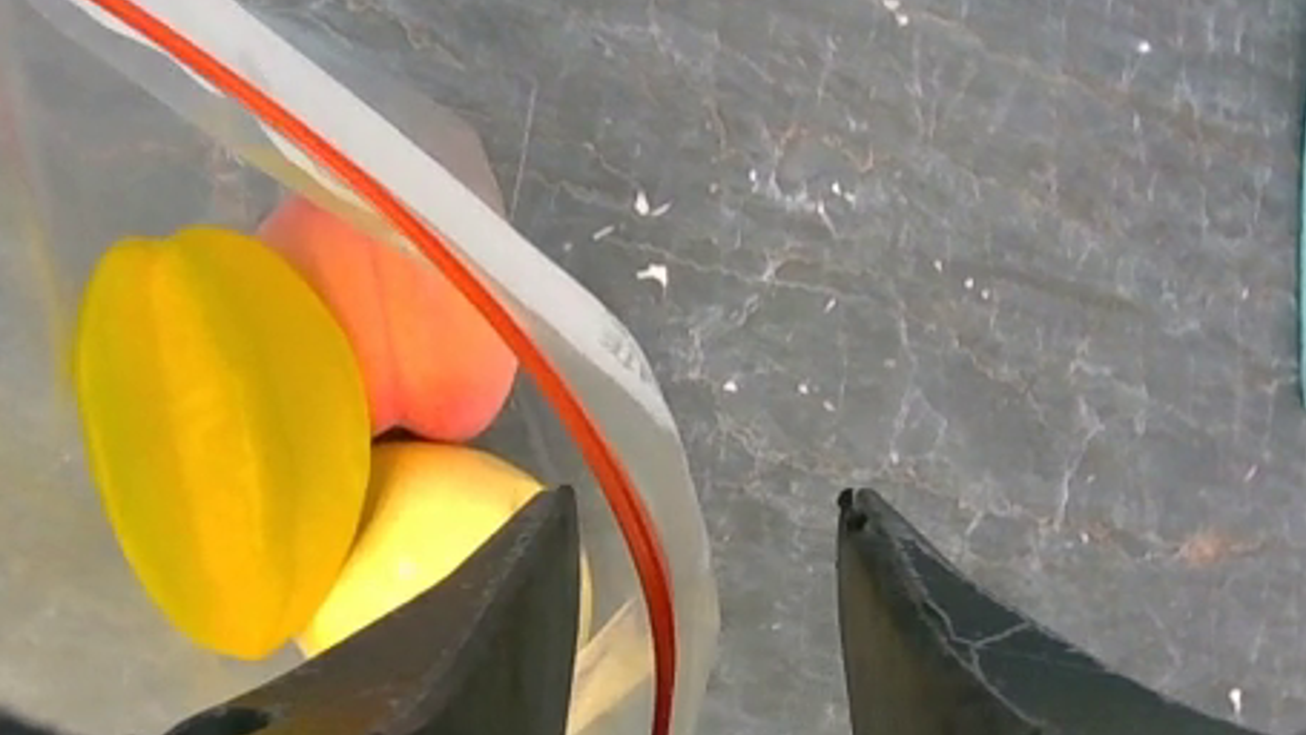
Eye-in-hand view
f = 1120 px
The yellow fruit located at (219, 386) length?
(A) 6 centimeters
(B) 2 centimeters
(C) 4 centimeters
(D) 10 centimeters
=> D
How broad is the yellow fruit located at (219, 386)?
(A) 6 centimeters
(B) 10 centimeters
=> A
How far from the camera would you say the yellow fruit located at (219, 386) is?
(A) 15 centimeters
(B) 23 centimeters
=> B
